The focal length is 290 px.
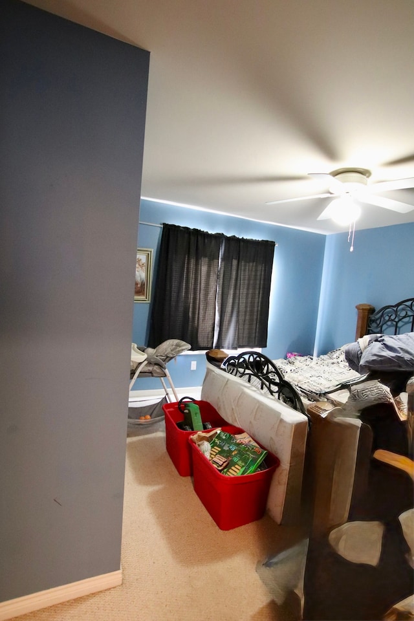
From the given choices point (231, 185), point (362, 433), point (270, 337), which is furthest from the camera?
point (270, 337)

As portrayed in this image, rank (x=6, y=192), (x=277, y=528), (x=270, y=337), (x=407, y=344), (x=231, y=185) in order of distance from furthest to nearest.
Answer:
(x=270, y=337) → (x=231, y=185) → (x=407, y=344) → (x=277, y=528) → (x=6, y=192)

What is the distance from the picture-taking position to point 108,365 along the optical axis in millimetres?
1233

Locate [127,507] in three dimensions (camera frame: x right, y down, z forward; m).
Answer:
(-0.50, 1.24, 1.84)

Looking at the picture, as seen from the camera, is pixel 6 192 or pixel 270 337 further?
pixel 270 337

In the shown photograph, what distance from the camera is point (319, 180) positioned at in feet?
7.82

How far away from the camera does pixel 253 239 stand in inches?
156

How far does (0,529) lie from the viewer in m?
1.12

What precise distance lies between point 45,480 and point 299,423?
1.30 metres

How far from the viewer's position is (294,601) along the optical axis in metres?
1.23

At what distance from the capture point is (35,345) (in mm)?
1118

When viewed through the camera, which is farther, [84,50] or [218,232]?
[218,232]

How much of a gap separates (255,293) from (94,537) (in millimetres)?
3194

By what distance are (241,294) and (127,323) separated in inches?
111

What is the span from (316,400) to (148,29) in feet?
7.92

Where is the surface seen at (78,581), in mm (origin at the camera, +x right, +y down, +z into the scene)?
(-555, 1172, 1268)

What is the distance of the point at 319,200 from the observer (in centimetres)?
287

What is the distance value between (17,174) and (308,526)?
7.11 feet

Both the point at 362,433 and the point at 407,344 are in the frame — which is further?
the point at 407,344

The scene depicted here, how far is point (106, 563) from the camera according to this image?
1.32 metres

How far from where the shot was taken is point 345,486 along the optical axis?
1246 millimetres

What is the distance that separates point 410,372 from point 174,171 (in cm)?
237

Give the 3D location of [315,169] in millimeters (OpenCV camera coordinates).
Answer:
(830, -1072, 2234)
